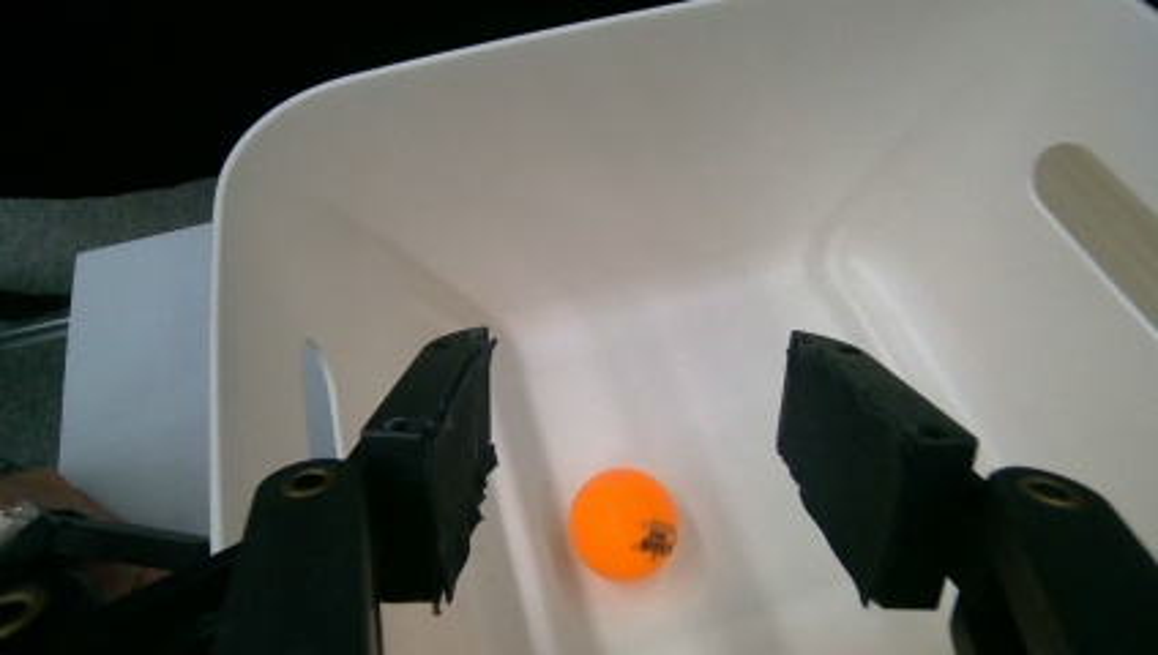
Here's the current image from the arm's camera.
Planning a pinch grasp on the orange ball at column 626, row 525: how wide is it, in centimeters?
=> It measures about 4.2 cm.
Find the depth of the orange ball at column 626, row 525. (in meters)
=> That's 0.222 m.
